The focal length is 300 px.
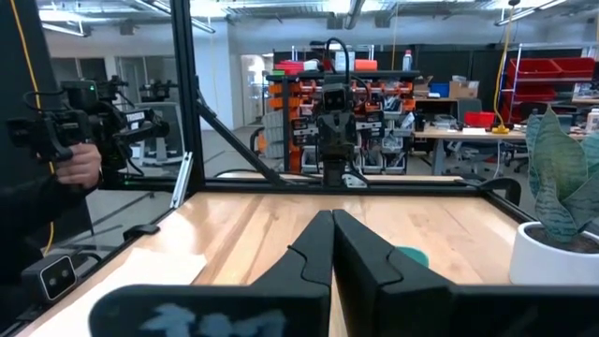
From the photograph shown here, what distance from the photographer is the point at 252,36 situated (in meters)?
4.734

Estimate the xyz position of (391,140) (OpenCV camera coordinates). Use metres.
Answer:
(0.640, -0.203, 2.133)

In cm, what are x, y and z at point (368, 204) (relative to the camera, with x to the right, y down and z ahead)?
(15.3, 8.0, 68.7)

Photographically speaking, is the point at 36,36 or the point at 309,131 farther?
the point at 36,36

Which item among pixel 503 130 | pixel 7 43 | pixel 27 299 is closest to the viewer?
pixel 27 299

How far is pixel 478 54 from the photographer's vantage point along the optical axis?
11.146 feet

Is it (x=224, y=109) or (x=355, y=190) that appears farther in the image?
(x=224, y=109)

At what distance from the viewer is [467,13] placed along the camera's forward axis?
4070 mm

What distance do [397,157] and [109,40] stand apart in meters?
4.680

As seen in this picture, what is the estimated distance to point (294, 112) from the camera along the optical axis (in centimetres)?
247.4

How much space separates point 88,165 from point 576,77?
4.258m

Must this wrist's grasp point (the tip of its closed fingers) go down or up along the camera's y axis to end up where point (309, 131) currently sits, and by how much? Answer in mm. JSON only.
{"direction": "up", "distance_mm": 98}

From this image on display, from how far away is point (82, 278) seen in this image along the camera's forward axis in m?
0.418

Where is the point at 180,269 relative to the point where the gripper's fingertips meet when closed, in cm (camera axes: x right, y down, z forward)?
(-18.7, 12.7, 32.9)

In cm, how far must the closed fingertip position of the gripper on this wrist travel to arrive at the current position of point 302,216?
52.3

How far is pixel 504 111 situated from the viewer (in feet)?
10.844

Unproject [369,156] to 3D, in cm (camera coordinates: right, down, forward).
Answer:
(50.3, -9.4, 223.3)

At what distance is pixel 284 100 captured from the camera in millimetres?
2469

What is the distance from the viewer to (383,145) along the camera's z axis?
2.150 m

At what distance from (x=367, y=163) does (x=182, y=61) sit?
1.733m

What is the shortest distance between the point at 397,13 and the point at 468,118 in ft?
8.041

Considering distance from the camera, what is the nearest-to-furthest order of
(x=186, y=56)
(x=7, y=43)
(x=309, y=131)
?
(x=309, y=131) → (x=186, y=56) → (x=7, y=43)

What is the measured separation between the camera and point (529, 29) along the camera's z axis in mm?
3991

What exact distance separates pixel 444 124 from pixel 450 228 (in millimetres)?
2181

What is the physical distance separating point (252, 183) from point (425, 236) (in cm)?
44.6

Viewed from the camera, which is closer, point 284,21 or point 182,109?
point 182,109

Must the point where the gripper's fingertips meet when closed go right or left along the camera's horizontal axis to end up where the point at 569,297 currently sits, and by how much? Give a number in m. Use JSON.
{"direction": "right", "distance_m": 0.020}
